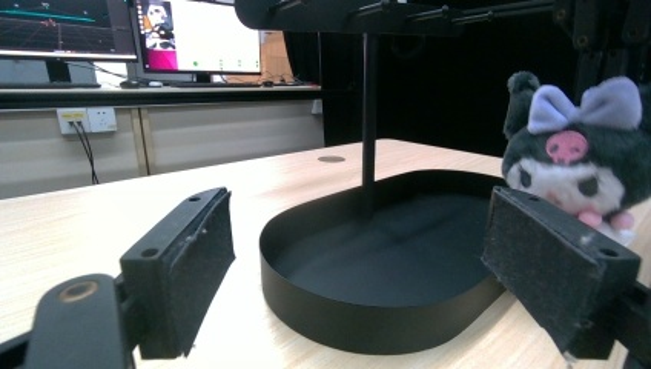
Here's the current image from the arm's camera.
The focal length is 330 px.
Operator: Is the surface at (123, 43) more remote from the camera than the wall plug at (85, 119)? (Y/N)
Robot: Y
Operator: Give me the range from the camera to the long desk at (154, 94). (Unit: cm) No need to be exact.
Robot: Measured from the camera, the long desk at (154, 94) is 117 cm away.
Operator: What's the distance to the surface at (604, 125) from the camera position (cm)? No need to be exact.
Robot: The surface at (604, 125) has a depth from the camera of 18 cm.
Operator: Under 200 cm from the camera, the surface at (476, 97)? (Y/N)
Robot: Y
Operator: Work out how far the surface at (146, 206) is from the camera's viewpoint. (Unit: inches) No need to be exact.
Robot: In this image, the depth of the surface at (146, 206) is roughly 15 in.
